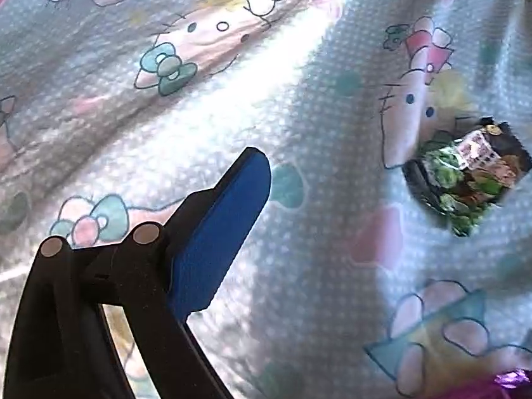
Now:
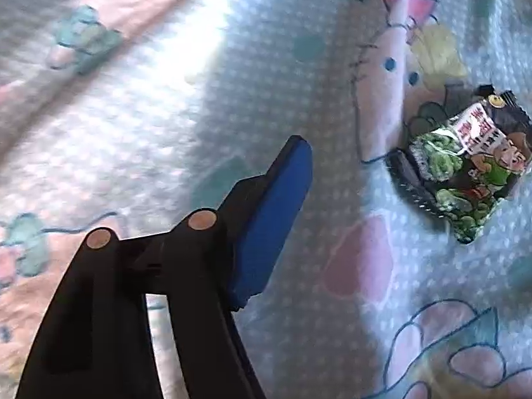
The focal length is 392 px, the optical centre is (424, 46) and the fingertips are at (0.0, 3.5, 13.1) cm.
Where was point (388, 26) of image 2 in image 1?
[410, 70]
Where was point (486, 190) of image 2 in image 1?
[480, 197]
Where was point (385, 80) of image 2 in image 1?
[405, 110]
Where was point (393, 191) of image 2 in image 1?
[407, 192]
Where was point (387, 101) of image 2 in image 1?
[406, 126]
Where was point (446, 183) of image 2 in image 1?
[449, 190]
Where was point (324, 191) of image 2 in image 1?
[355, 190]
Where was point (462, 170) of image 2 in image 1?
[462, 181]
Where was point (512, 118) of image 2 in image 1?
[507, 144]
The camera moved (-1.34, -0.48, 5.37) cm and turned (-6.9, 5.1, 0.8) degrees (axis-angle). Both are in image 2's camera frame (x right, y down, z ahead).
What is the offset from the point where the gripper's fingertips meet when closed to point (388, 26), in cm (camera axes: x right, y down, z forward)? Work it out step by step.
Same point in image 1: (410, 70)
Lens distortion: small
Without the rotation = (410, 70) rotated by (6.9, -5.1, -0.8) degrees = (375, 23)
Shift in x = 375 - 388 = -13 px
Pixels from centre = 375 - 424 = -49 px
Depth = (focal length × move right - pixels from centre × move ahead) / shift = (392 × (-1.34) - (-49) × 5.37) / (-13) = (-525.28 - (-263.13)) / (-13) = -262.15 / (-13) = 20.2 cm
Right of the camera = (x - centre x) × depth / focal length = (388 - 424) × 20.2 / 392 = -1.9 cm
Down from the camera = (y - centre y) × depth / focal length = (26 - 46) × 20.2 / 392 = -1.0 cm
Offset = (right, down, depth) - fingertips = (-1.9, -1.0, 20.2) - (0.0, 3.5, 13.1) = (-1.9, -4.5, 7.1) cm
Between the fingers? no
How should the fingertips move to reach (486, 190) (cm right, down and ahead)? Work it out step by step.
Same point in image 1: (480, 197)
Lens distortion: small
Without the rotation = (480, 197) rotated by (6.9, -5.1, -0.8) degrees = (445, 143)
Shift in y = 143 - 190 = -47 px
Pixels from centre = 143 - 46 = 97 px
Depth = (focal length × move down - pixels from centre × move ahead) / shift = (392 × (-0.48) - 97 × 5.37) / (-47) = (-188.16 - 520.89) / (-47) = -709.05 / (-47) = 15.1 cm
Right of the camera ≈ 2.5 cm
Down from the camera ≈ 5.9 cm
Offset = (right, down, depth) - fingertips = (2.5, 5.9, 15.1) - (0.0, 3.5, 13.1) = (2.5, 2.4, 2.0) cm
Between the fingers? no
